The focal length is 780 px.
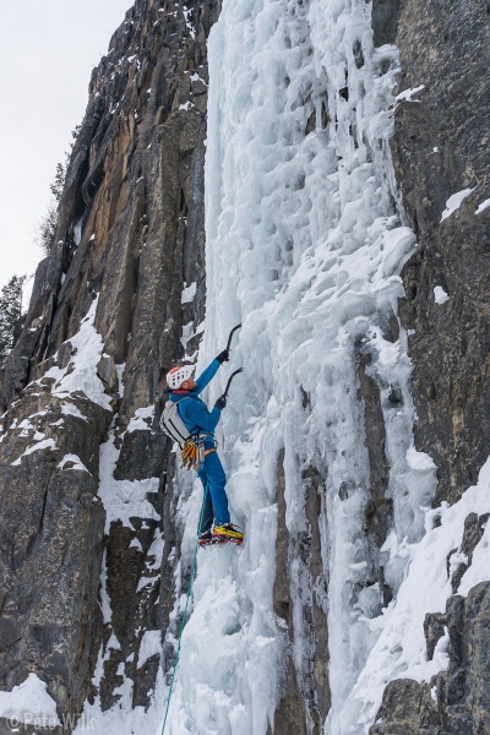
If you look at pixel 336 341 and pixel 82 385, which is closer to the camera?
pixel 336 341

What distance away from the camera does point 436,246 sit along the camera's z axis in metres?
5.37

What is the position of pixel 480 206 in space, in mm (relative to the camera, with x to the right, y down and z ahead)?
(1525, -1042, 5055)

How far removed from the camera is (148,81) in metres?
13.8

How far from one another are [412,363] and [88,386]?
19.3ft

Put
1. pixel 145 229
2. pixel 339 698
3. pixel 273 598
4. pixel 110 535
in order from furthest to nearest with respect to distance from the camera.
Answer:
pixel 145 229, pixel 110 535, pixel 273 598, pixel 339 698

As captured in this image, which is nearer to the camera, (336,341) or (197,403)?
(336,341)

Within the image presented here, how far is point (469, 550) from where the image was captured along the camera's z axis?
157 inches

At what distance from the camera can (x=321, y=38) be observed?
788 centimetres

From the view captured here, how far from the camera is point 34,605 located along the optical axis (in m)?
8.22

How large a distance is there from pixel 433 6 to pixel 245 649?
5.24 metres

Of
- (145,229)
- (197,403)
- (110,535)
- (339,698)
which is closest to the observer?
(339,698)

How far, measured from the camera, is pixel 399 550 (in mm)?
4773

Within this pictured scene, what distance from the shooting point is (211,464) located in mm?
6594

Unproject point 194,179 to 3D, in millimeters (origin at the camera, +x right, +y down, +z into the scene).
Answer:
(-750, -2774, 11531)

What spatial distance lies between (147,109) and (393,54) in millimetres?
7390

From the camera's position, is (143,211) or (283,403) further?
(143,211)

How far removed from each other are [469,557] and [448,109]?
3.41m

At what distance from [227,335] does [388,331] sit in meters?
2.31

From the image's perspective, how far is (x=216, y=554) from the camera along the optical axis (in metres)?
6.63

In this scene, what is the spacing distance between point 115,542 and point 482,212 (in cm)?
572

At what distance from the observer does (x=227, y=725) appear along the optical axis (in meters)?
5.59

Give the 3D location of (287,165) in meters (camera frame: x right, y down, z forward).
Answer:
(0.41, -1.98, 7.67)
